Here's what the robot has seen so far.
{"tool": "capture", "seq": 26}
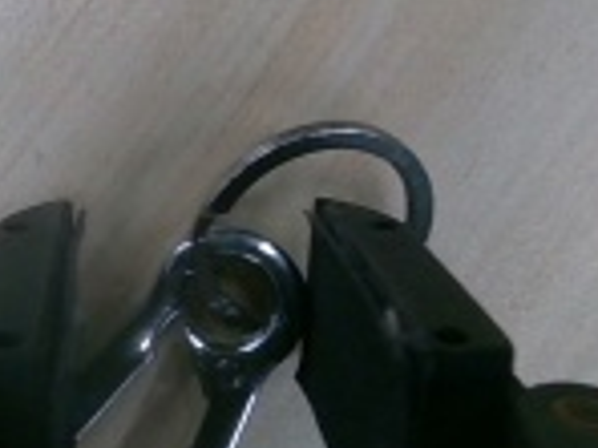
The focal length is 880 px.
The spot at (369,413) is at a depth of 82 mm.
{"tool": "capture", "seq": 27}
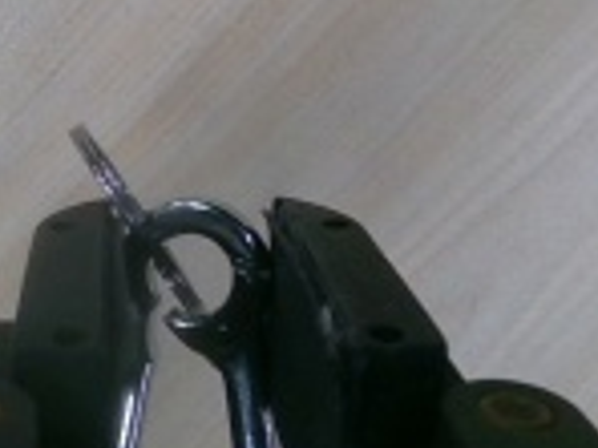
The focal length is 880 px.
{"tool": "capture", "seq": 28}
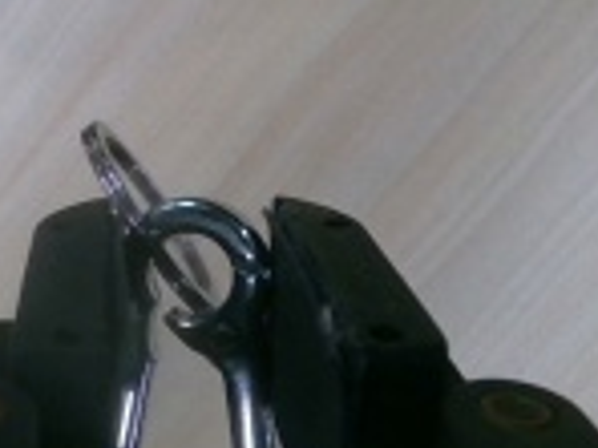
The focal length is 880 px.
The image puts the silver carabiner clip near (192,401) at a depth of 257 mm.
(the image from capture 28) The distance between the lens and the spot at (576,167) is 270 mm.
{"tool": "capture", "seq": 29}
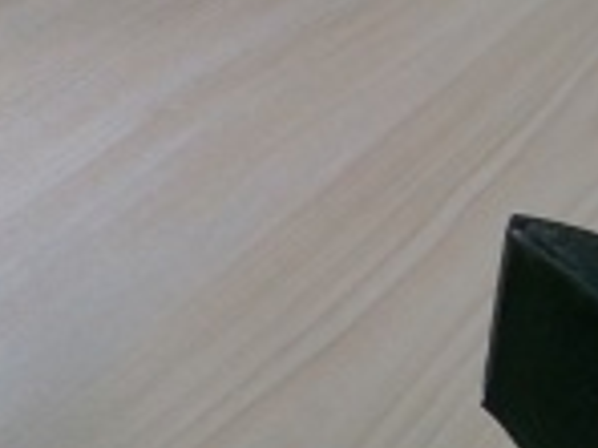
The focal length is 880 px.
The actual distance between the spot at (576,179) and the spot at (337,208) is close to 73 mm.
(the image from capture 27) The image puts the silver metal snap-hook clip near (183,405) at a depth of 181 mm.
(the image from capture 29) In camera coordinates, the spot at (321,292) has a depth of 203 mm.
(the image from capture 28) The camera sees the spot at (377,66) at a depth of 251 mm.
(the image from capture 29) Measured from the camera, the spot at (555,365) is 95 mm away.
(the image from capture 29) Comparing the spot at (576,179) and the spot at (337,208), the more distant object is the spot at (576,179).
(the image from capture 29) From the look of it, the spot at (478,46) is 260 mm from the camera.
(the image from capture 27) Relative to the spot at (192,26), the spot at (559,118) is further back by 25 mm.
